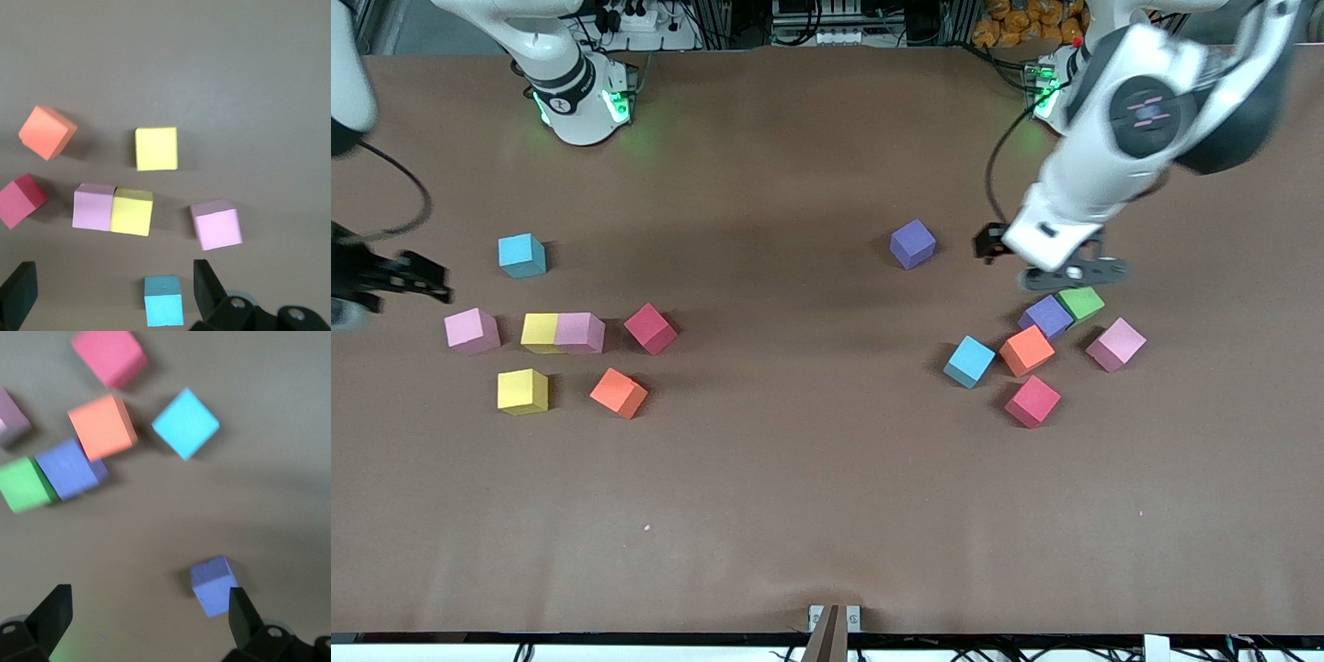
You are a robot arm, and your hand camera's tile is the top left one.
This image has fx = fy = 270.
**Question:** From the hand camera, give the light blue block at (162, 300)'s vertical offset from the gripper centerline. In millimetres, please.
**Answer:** A correction of 192 millimetres down.

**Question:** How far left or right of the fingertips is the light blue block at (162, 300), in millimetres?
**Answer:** 62 millimetres right, approximately.

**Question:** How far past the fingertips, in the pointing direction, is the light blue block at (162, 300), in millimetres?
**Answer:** Looks like 253 millimetres.

